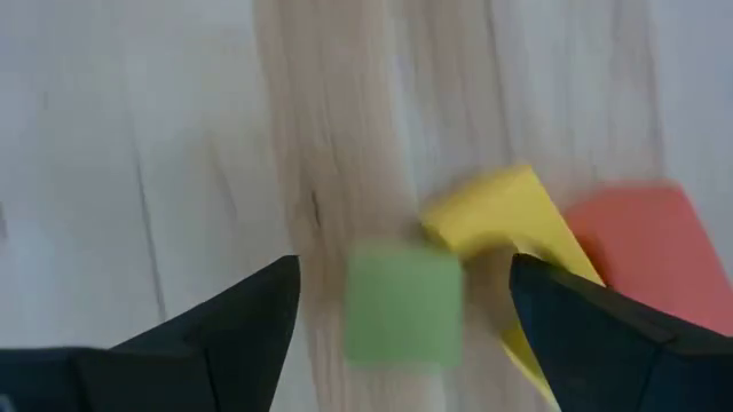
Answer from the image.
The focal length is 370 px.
Prompt: What's the camera's distance to the spot at pixel (291, 208)?
1: 211mm
2: 68mm
3: 120mm
Response: 3

Prompt: What's the camera's distance to the spot at pixel (439, 260)?
1: 170mm
2: 96mm
Response: 2

Prompt: What's the camera's distance to the spot at pixel (239, 330)?
1: 23mm
2: 40mm
3: 13mm
4: 70mm
Response: 4

Prompt: What's the camera's distance to the spot at pixel (417, 200)?
1: 122mm
2: 61mm
3: 242mm
Response: 1

Prompt: What's the camera's distance to the spot at pixel (519, 378)?
1: 612mm
2: 279mm
3: 58mm
4: 127mm
Response: 4

Prompt: What's the camera's distance to the spot at pixel (432, 357)?
1: 97mm
2: 54mm
Response: 1

Prompt: How far away does the spot at pixel (696, 189) sit from the point where this was shot?
1: 127mm
2: 409mm
3: 734mm
4: 228mm
Response: 1

